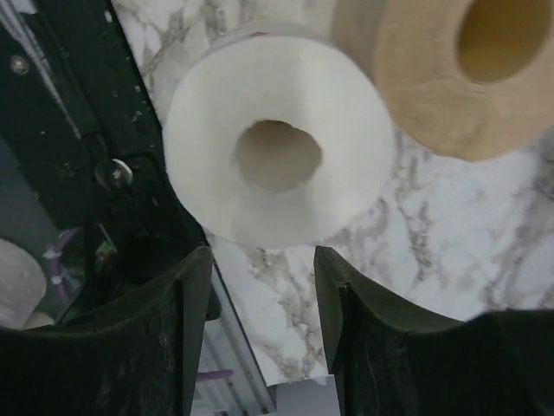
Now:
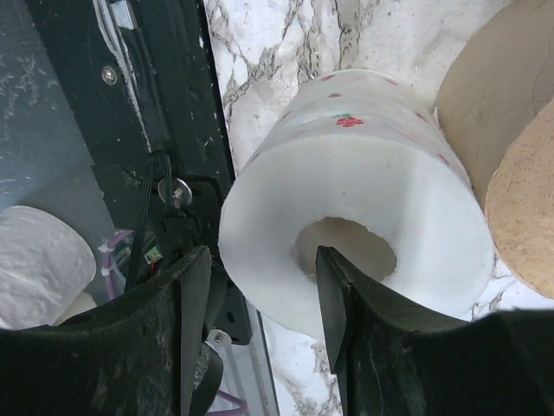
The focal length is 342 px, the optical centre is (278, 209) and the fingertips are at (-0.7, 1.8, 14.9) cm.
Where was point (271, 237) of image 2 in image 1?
[211, 151]
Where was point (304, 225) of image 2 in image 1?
[238, 134]
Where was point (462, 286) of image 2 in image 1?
[378, 161]
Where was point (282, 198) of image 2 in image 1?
[215, 112]
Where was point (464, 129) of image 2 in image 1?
[351, 39]
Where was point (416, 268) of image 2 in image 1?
[338, 153]
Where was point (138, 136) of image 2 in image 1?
[62, 124]
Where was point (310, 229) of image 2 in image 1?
[245, 138]
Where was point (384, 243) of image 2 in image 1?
[307, 135]
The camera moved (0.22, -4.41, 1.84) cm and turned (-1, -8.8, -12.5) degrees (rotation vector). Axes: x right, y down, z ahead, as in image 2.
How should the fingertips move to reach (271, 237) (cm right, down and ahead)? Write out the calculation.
Match in image 1: (211, 151)
Lens distortion: small
Without the rotation = (211, 151) rotated by (1, 8.8, 12.5) degrees = (278, 138)
Parallax in y = 138 - 237 = -99 px
Pixels from centre = 138 - 209 = -71 px
Depth = (focal length * move down - pixels from centre * move ahead) / parallax = (342 * (-4.41) - (-71) * 1.84) / (-99) = (-1508.22 - (-130.64)) / (-99) = -1377.58 / (-99) = 13.9 cm
Right of the camera = (x - centre x) * depth / focal length = (271 - 278) * 13.9 / 342 = -0.3 cm
Down from the camera = (y - centre y) * depth / focal length = (237 - 209) * 13.9 / 342 = 1.1 cm
Offset = (right, down, depth) - fingertips = (-0.3, 1.1, 13.9) - (-0.7, 1.8, 14.9) = (0.4, -0.7, -1.0) cm
If I closed now, would that point be between the fingertips? maybe
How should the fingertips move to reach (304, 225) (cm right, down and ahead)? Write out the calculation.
Match in image 1: (238, 134)
Lens distortion: small
Without the rotation = (238, 134) rotated by (1, 8.8, 12.5) degrees = (308, 127)
Parallax in y = 127 - 225 = -98 px
Pixels from centre = 127 - 209 = -82 px
Depth = (focal length * move down - pixels from centre * move ahead) / parallax = (342 * (-4.41) - (-82) * 1.84) / (-98) = (-1508.22 - (-150.88)) / (-98) = -1357.34 / (-98) = 13.9 cm
Right of the camera = (x - centre x) * depth / focal length = (304 - 278) * 13.9 / 342 = 1.1 cm
Down from the camera = (y - centre y) * depth / focal length = (225 - 209) * 13.9 / 342 = 0.7 cm
Offset = (right, down, depth) - fingertips = (1.1, 0.7, 13.9) - (-0.7, 1.8, 14.9) = (1.8, -1.1, -1.0) cm
If I closed now, would that point be between the fingertips? maybe
